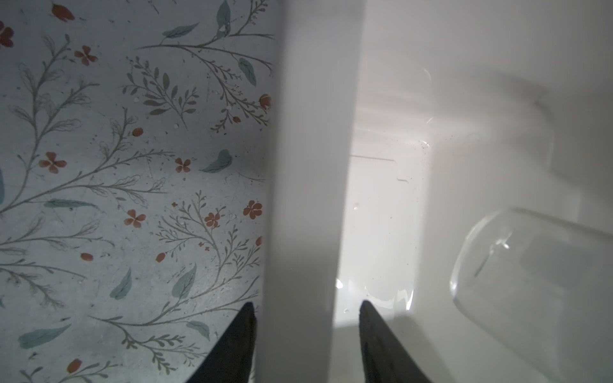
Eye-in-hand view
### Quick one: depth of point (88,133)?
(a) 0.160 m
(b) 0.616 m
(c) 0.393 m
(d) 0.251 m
(a)

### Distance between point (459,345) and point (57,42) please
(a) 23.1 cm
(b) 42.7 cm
(b)

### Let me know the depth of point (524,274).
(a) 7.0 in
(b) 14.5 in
(a)

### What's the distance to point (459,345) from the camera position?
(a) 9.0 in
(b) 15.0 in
(a)

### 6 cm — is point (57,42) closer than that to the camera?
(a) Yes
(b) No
(b)

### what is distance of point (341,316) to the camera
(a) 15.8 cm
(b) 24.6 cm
(b)

